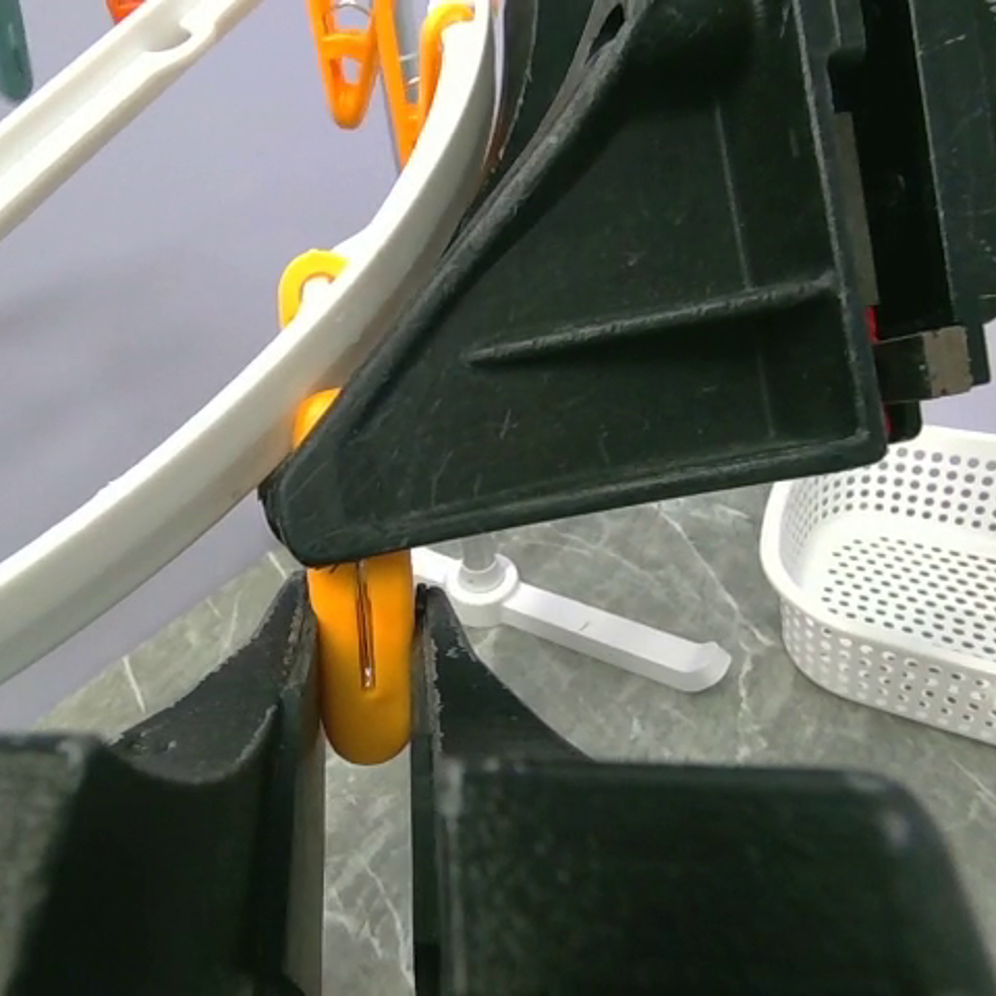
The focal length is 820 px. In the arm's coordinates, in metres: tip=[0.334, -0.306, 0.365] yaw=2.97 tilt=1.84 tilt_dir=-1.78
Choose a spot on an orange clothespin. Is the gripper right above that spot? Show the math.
Orange clothespin: pixel (366, 675)
Spot straight below the gripper: (382, 599)
Offset right in the image ~ 0.001 m
Offset up in the image ~ -0.027 m
Image right, in the arm's axes = (cos(yaw), sin(yaw)) = (cos(2.97), sin(2.97)) = (-0.985, 0.171)
Image up, in the arm's axes = (-sin(yaw), cos(yaw)) = (-0.171, -0.985)
Move = offset right * image right + offset up * image up = 0.001 * (-0.985, 0.171) + (-0.027) * (-0.171, -0.985) = (0.004, 0.027) m
New position = tip + move = (0.334, -0.306) + (0.004, 0.027) = (0.338, -0.279) m
Length of the move = sqrt(0.004**2 + 0.027**2) = 0.027 m
Lined up (within 0.02 m)? 0.027 >= 0.02, so no
